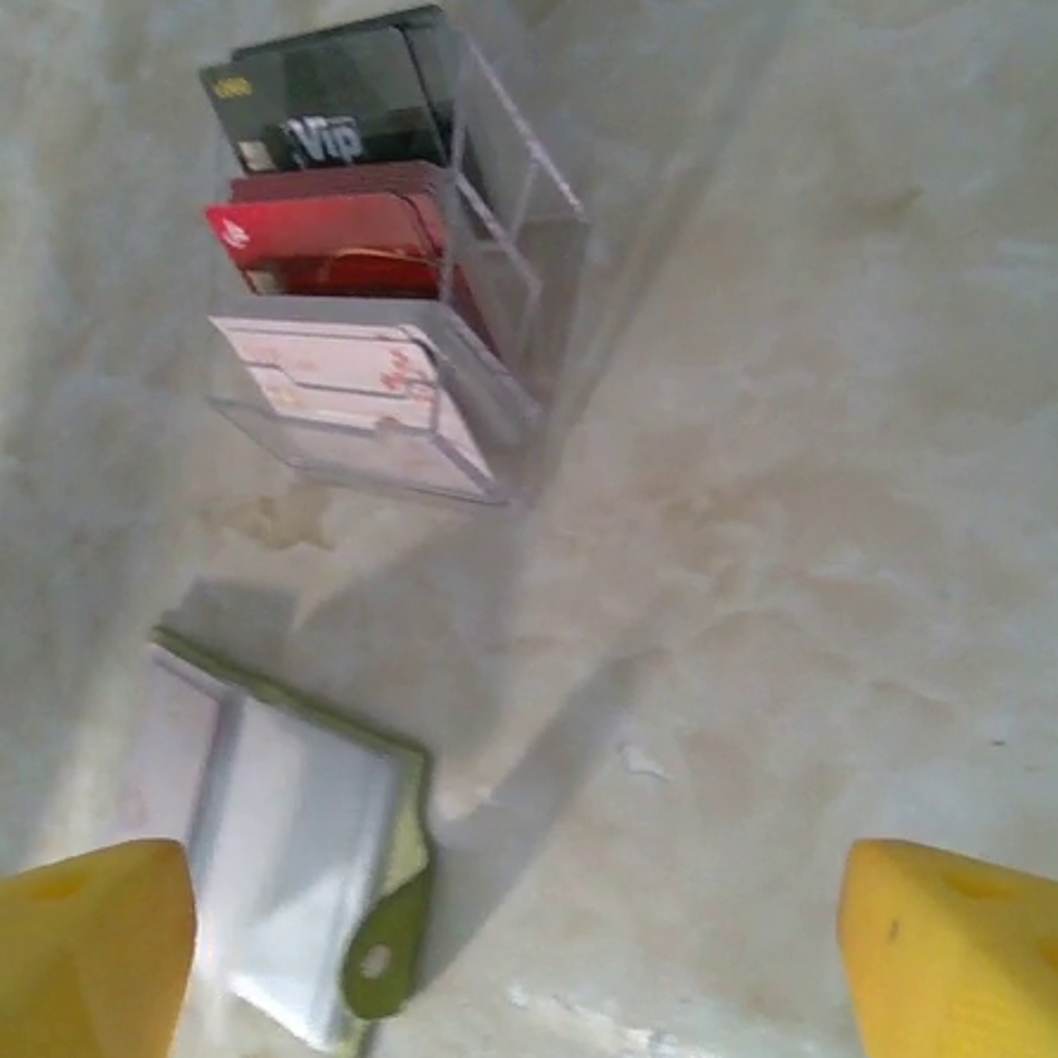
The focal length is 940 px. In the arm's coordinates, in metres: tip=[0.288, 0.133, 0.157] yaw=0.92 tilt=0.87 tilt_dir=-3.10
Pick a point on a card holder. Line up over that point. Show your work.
Card holder: pixel (311, 869)
Going straight down, the gripper lands at: (905, 782)
Gap right in the picture: about -0.185 m
Gap up in the picture: about -0.035 m
Picture right, in the arm's axes = (cos(yaw), sin(yaw)) = (cos(0.92), sin(0.92)) = (0.606, 0.796)
Picture up, in the arm's axes = (-sin(yaw), cos(yaw)) = (-0.796, 0.606)
Move = gap right * picture right + gap up * picture up = -0.185 * (0.606, 0.796) + (-0.035) * (-0.796, 0.606) = (-0.084, -0.168) m
Target = tip + move = (0.288, 0.133) + (-0.084, -0.168) = (0.204, -0.035) m
Length of the move = sqrt((-0.084)^2 + (-0.168)^2) = 0.188 m
Lined up already (within 0.02 m)? 0.188 >= 0.02, so no
